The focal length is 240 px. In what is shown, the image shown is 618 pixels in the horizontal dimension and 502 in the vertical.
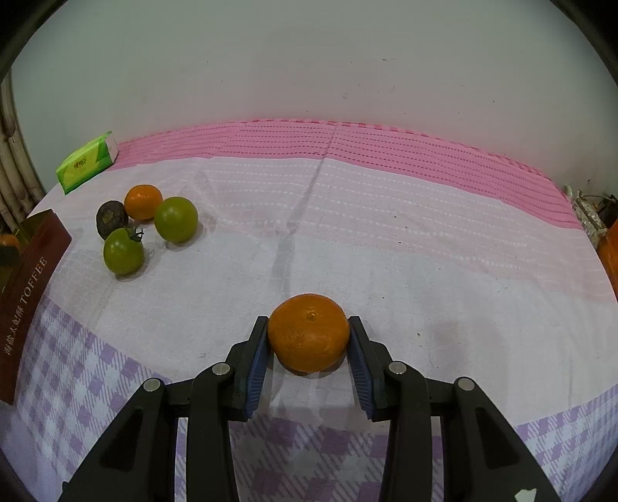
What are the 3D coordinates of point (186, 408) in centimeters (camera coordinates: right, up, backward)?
(-4.1, -5.0, -6.2)

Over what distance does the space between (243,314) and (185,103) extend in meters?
0.440

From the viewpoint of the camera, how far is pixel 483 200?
21.2 centimetres

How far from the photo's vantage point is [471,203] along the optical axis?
8.11 inches

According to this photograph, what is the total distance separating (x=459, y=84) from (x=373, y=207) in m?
0.302

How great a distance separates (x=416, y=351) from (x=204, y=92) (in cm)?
48.1

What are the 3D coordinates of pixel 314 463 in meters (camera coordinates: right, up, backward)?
(0.003, -0.092, -0.080)

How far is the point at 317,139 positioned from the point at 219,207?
0.572 ft

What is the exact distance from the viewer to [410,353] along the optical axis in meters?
0.114

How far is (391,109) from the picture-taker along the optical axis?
305 mm

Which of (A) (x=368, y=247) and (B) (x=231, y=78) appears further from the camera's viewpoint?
(B) (x=231, y=78)

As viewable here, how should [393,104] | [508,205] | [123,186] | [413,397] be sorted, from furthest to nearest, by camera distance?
[393,104] → [123,186] → [508,205] → [413,397]

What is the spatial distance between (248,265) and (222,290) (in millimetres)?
24

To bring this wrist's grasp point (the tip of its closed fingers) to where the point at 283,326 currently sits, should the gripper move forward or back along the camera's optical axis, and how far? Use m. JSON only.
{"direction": "back", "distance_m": 0.028}

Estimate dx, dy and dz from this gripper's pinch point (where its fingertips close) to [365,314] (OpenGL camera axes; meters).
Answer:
(0.032, 0.007, -0.001)

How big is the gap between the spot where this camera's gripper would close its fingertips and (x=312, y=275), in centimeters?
3.4

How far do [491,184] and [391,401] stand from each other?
0.315m

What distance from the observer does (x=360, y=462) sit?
0.079 meters

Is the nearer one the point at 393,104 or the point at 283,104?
the point at 393,104

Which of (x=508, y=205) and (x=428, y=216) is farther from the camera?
(x=508, y=205)

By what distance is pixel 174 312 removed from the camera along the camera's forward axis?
0.431 feet

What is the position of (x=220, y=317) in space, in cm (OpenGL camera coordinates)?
(-5.1, -3.2, -13.0)

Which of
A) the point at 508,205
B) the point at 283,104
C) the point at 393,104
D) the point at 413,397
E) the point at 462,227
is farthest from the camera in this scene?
the point at 283,104

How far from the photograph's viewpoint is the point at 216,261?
15.8cm

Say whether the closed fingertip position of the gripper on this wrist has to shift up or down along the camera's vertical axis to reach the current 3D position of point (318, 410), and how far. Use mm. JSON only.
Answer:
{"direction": "down", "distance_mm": 34}

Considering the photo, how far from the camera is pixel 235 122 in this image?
0.356 meters

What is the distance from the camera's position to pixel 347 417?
95 millimetres
